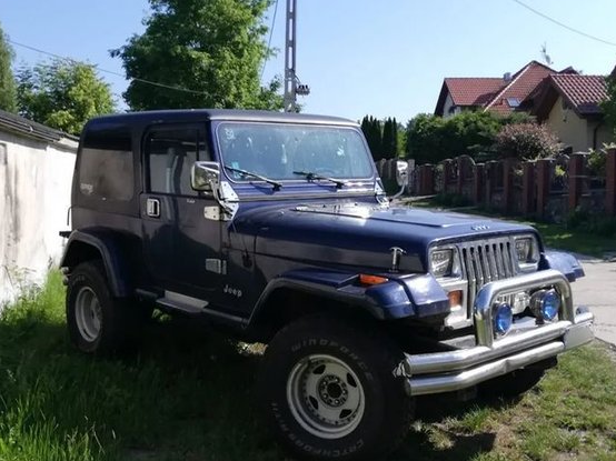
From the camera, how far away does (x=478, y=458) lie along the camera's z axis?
14.0 ft

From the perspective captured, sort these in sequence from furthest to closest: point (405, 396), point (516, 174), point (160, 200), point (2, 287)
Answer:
point (516, 174)
point (2, 287)
point (160, 200)
point (405, 396)

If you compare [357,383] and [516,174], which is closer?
[357,383]

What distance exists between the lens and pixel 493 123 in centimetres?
3521

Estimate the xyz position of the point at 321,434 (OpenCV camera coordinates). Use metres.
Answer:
(0.08, 1.13, 4.03)

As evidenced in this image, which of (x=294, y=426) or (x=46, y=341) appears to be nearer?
(x=294, y=426)

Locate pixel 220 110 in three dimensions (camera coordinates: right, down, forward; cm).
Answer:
(-64, -88, 531)

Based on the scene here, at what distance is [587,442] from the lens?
4.50m

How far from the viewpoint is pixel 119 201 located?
5881 millimetres

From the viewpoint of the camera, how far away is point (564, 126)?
33365 mm

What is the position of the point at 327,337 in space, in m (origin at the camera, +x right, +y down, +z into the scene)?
(0.10, 0.58, 3.94)

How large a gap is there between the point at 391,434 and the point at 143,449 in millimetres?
1545

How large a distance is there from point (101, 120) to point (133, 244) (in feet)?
4.13

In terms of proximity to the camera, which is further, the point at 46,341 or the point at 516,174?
the point at 516,174

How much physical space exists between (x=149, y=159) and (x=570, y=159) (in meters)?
15.8

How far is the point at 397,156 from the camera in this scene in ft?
147

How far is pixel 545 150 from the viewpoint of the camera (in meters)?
26.6

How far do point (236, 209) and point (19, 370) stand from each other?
1.86 m

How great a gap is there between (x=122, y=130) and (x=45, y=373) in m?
2.05

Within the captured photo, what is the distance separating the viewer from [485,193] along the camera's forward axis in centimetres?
2478

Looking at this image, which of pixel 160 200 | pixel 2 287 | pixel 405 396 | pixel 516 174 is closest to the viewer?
pixel 405 396

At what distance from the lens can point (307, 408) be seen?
13.7 ft

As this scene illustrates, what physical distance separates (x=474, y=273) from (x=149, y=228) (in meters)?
2.55
